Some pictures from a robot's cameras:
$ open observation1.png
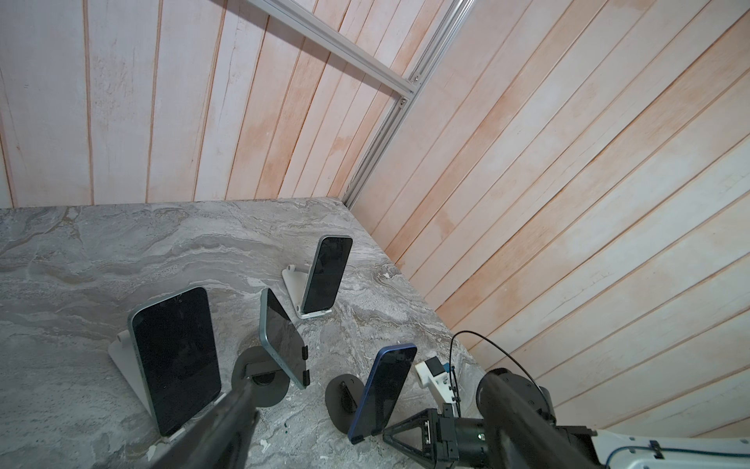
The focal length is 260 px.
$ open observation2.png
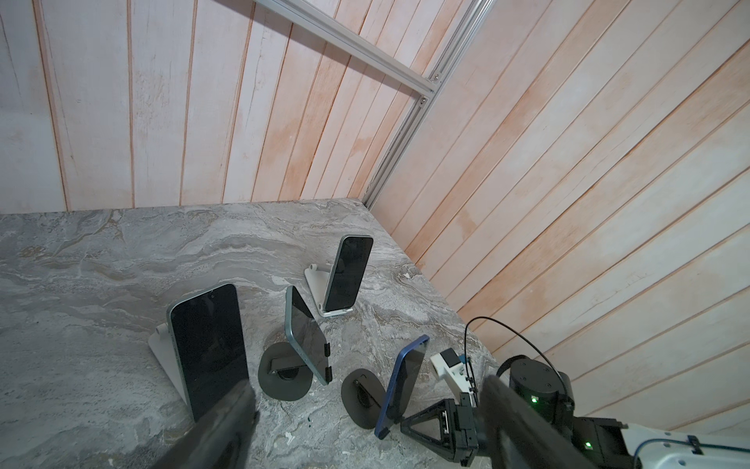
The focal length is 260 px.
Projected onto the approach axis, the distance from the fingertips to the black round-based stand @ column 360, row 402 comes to 0.210 metres.
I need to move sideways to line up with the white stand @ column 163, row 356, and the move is 0.257 metres to the left.
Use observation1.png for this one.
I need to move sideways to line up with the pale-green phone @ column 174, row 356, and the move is 0.202 metres to the left.
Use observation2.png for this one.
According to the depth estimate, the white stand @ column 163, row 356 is 0.333 metres from the camera.
